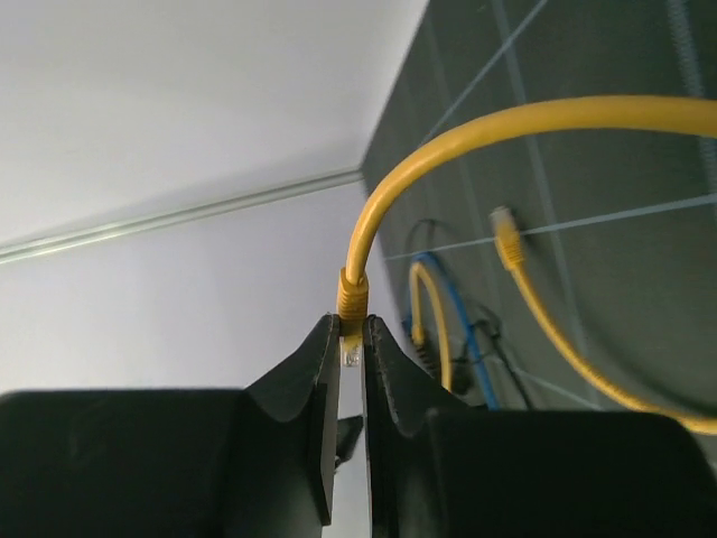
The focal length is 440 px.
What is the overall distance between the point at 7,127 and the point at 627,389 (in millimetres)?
533

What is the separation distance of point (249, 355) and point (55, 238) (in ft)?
1.468

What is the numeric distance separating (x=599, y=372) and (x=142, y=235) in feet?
2.877

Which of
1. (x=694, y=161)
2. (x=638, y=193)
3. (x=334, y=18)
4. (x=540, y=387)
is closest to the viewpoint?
(x=694, y=161)

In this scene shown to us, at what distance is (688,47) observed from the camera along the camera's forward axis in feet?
0.484

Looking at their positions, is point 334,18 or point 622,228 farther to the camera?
point 334,18

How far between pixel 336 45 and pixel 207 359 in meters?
0.709

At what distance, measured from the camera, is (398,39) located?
41.1 centimetres

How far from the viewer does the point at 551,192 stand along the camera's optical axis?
0.248 meters

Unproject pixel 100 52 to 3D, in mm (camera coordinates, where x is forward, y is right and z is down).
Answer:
(322, -193, -160)

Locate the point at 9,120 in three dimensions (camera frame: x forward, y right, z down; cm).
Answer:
(38.8, -31.4, -13.2)

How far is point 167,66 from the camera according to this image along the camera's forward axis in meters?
0.365

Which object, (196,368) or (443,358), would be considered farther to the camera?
(196,368)

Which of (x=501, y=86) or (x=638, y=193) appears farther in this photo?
(x=501, y=86)

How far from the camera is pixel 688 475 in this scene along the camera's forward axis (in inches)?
1.21

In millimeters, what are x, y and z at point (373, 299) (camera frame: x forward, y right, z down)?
(937, 29, 67)

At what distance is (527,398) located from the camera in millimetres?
356

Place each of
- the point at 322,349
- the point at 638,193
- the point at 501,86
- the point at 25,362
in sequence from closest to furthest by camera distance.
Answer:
1. the point at 322,349
2. the point at 638,193
3. the point at 501,86
4. the point at 25,362

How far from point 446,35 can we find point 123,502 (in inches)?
14.58

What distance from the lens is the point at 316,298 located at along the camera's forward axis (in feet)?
3.047

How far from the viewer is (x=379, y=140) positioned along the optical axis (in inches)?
26.00

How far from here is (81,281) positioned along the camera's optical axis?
882 mm

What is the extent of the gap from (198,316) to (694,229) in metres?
0.881
